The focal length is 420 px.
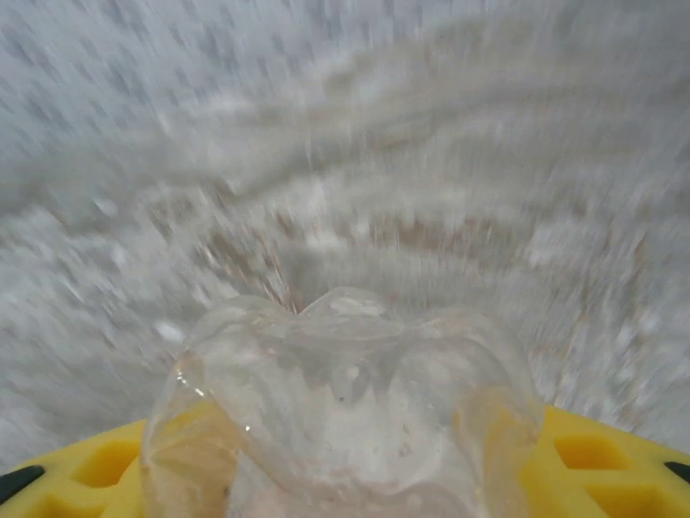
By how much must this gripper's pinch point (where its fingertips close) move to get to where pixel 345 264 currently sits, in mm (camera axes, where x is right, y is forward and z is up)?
(-2, 240, 31)

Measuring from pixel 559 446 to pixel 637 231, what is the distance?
26.4 centimetres

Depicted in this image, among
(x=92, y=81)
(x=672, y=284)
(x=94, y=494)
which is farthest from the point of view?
(x=92, y=81)

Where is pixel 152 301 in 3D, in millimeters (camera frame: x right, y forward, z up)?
(-176, 381, -38)

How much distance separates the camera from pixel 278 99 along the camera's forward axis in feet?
1.39

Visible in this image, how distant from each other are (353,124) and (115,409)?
0.32 metres

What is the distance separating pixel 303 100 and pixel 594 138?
0.26 metres

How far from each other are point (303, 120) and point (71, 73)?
260 millimetres

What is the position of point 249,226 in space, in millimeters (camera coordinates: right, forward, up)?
(-87, 377, 30)

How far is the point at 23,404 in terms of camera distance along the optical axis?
386 millimetres

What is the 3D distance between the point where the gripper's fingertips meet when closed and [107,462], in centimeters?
4.8

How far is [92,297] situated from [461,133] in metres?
0.38

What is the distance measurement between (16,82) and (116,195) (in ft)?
0.53

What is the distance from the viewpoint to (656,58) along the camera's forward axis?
31.4cm

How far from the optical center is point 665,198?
277mm

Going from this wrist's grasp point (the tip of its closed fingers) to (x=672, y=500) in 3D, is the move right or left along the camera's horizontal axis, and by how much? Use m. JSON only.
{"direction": "right", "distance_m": 0.040}

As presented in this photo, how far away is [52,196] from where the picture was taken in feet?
1.58

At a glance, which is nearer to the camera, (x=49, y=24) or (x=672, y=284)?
(x=672, y=284)

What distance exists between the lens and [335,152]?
376 mm

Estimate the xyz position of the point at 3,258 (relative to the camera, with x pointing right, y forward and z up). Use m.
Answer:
(-0.386, 0.469, 0.001)

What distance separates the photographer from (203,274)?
374 mm

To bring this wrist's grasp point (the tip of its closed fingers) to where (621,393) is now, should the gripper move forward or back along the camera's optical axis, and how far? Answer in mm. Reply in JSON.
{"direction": "forward", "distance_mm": 154}

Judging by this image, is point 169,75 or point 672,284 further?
point 169,75

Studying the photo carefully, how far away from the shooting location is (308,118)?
15.80 inches

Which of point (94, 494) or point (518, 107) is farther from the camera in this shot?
point (518, 107)

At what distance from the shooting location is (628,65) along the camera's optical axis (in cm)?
31.9

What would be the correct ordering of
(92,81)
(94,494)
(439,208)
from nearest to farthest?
(94,494) → (439,208) → (92,81)
